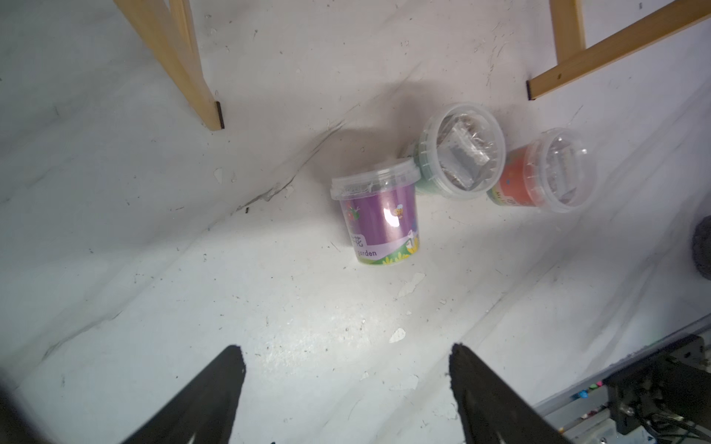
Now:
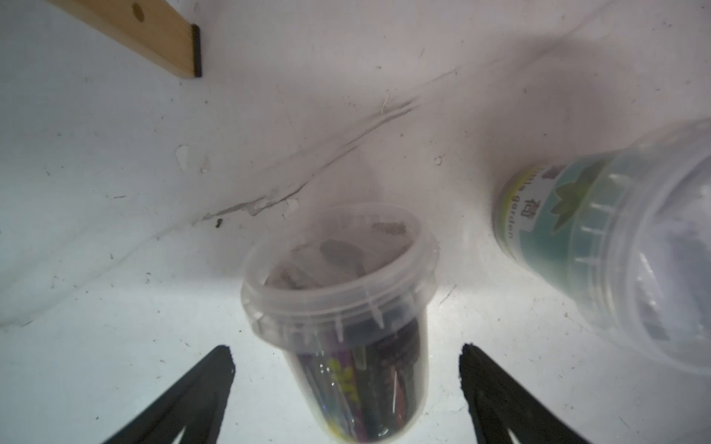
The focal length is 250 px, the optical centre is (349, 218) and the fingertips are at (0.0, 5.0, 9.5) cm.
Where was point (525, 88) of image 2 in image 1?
[393, 107]
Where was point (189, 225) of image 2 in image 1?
[229, 216]
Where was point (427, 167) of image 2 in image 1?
[358, 153]
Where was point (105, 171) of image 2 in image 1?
[168, 193]
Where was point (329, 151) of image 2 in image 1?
[304, 155]
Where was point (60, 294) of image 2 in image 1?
[141, 286]
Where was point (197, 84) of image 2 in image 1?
[222, 132]
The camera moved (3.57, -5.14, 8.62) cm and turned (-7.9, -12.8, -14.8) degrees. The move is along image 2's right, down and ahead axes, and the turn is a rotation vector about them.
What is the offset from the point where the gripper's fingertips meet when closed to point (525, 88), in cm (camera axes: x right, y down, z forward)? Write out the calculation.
In image 1: (393, 107)
Lens distortion: small, but non-square pixels can throw off triangulation
Estimated depth ≈ 11.7 cm
Right of the camera ≈ 8.3 cm
Down from the camera ≈ -5.7 cm
Offset = (right, down, depth) − fingertips = (8.3, -5.7, 11.7) − (0.0, 5.0, 9.5) = (8.3, -10.7, 2.2) cm
Is that point where the fingertips would close? no
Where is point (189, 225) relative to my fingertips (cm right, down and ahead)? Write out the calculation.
In image 1: (229, 216)
Lens distortion: small
Corrected for the turn = (229, 216) rotated by (7.9, 12.8, 14.8) degrees = (298, 161)
Parallax in x = 298 − 189 = 109 px
Pixels from centre = 298 − 349 = -51 px
Depth = (focal length × move right − pixels from centre × move ahead) / parallax = (250 × 3.57 − (-51) × 8.62) / 109 = (892.5 − (-439.62)) / 109 = 1332.12 / 109 = 12.2 cm
Right of the camera = (x − centre x) × depth / focal length = (189 − 349) × 12.2 / 250 = -7.8 cm
Down from the camera = (y − centre y) × depth / focal length = (225 − 218) × 12.2 / 250 = 0.3 cm
Offset = (right, down, depth) − fingertips = (-7.8, 0.3, 12.2) − (0.0, 5.0, 9.5) = (-7.8, -4.7, 2.7) cm
Is that point where the fingertips would close? no
